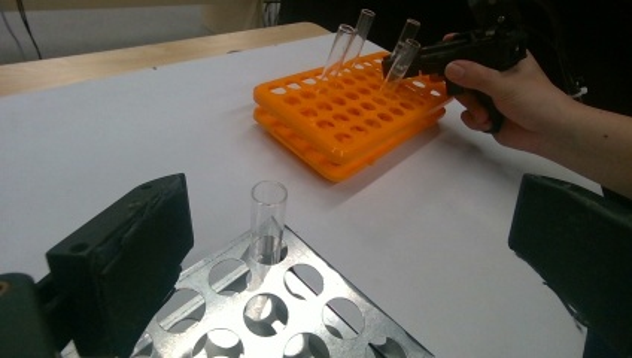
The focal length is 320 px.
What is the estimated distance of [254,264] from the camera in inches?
5.88

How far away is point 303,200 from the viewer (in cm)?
29.0

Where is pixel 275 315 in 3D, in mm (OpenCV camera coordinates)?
(-17, 57, 136)

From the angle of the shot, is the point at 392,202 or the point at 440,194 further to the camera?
the point at 440,194

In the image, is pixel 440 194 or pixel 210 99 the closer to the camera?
pixel 440 194

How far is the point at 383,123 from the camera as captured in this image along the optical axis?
31.7 centimetres

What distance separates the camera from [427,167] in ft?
1.20

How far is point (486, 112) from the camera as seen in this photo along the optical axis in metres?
0.35

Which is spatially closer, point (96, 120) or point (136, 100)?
point (96, 120)

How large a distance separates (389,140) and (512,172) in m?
0.18

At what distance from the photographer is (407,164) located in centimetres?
36.0

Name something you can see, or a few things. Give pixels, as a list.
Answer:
- single glass tube (266, 220)

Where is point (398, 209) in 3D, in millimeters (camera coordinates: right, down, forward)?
(79, 29, 307)

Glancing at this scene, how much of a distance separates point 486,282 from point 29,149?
394 millimetres

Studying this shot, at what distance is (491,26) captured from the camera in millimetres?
310

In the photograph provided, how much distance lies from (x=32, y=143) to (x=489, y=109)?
440 mm

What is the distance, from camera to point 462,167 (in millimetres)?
379
